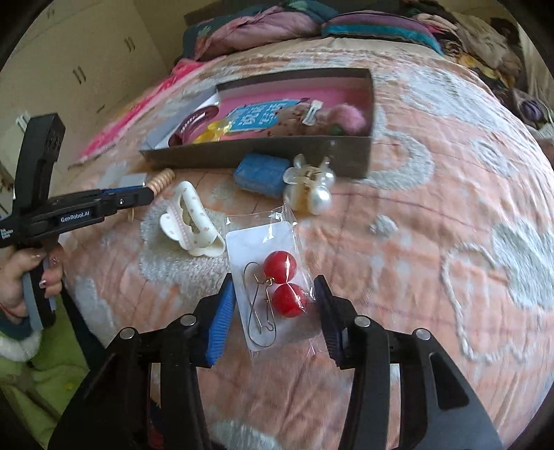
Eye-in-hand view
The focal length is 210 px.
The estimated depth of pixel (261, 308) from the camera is 10.5 centimeters.
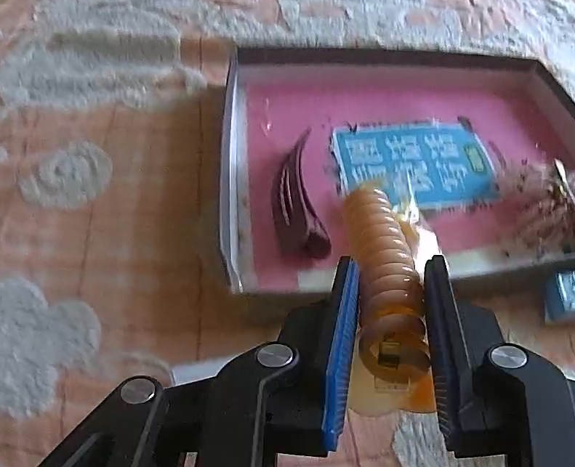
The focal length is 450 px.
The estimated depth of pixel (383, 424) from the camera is 21.9 centimeters.
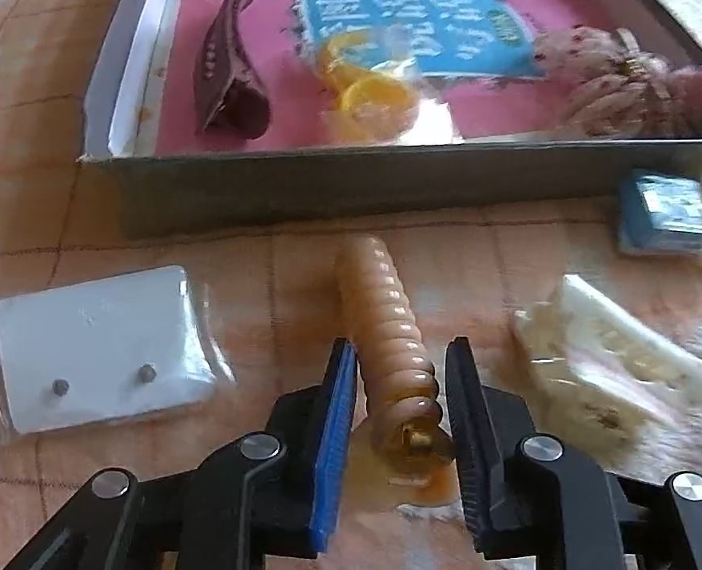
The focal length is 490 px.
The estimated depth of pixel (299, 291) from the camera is 15.3 centimeters.
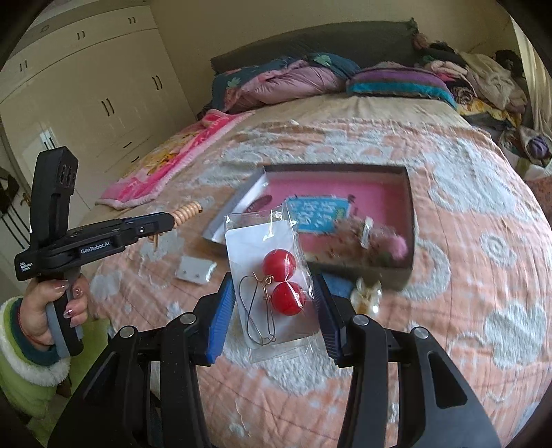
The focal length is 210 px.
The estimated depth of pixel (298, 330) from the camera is 10.8 centimeters.
